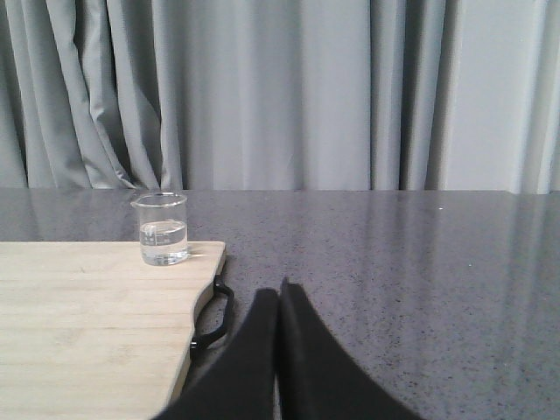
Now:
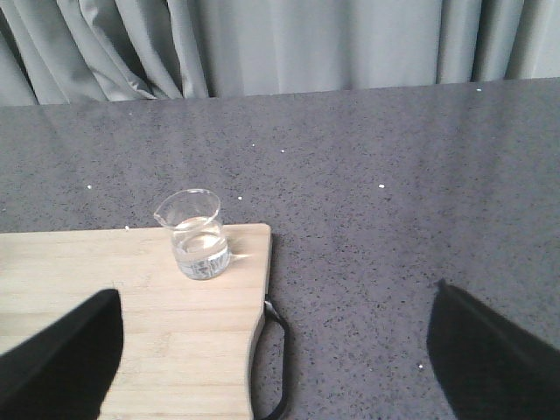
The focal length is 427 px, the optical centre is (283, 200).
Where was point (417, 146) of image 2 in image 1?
[353, 217]
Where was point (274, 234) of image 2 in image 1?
[228, 255]
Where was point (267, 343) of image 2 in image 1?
[213, 308]
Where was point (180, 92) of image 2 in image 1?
[158, 183]
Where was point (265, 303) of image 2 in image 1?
[215, 279]
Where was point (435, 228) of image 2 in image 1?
[363, 255]
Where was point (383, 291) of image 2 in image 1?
[317, 284]
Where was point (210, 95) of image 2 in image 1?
[184, 188]
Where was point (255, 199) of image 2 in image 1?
[215, 238]
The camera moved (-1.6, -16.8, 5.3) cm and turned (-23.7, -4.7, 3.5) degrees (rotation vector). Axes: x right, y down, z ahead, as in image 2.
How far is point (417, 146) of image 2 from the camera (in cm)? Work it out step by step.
Match in image 1: (353, 217)
Lens distortion: small
Without the rotation = (353, 217) rotated by (23.7, 4.7, -3.5) degrees = (392, 25)
Disparity in y = 25 − 146 = -121 px
Pixels from centre = 25 − 200 = -175 px
Depth = (focal length × move down − pixels from centre × move ahead) ÷ disparity = (427 × (-16.8) − (-175) × 5.3) ÷ (-121) = (-7173.6 − (-927.5)) ÷ (-121) = -6246.1 ÷ (-121) = 51.6 cm
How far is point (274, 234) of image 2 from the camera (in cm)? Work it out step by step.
Match in image 1: (228, 255)
Lens distortion: small
Without the rotation = (228, 255) rotated by (23.7, 4.7, -3.5) degrees = (261, 77)
Disparity in y = 77 − 234 = -157 px
Pixels from centre = 77 − 200 = -123 px
Depth = (focal length × move down − pixels from centre × move ahead) ÷ disparity = (427 × (-16.8) − (-123) × 5.3) ÷ (-157) = (-7173.6 − (-651.9)) ÷ (-157) = -6521.7 ÷ (-157) = 41.5 cm
